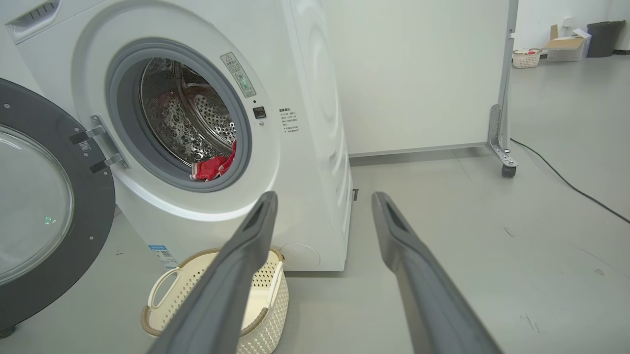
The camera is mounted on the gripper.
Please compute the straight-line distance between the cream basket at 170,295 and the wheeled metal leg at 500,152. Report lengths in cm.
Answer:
115.6 cm.
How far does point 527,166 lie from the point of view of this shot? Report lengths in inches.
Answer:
33.2 in.
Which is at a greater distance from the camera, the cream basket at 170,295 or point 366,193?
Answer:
Point 366,193.
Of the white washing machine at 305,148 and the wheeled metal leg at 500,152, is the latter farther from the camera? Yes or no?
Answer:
Yes.
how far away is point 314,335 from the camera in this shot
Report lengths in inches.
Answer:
20.7 in.
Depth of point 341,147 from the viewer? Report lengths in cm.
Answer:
75.3 cm.
